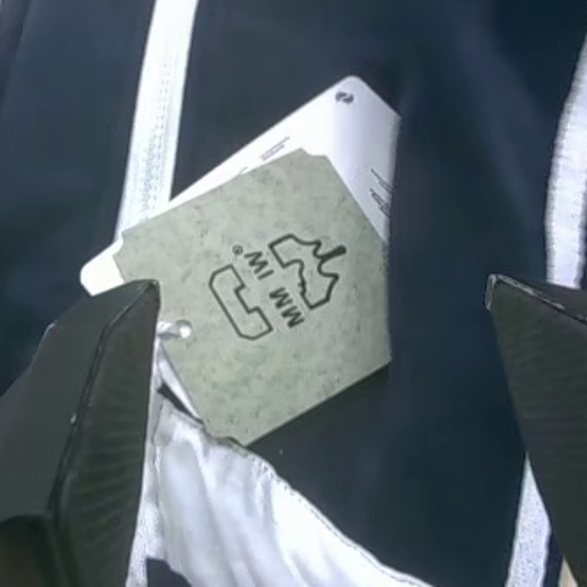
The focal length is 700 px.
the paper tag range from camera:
17.3 centimeters
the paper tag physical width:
6.1 centimeters
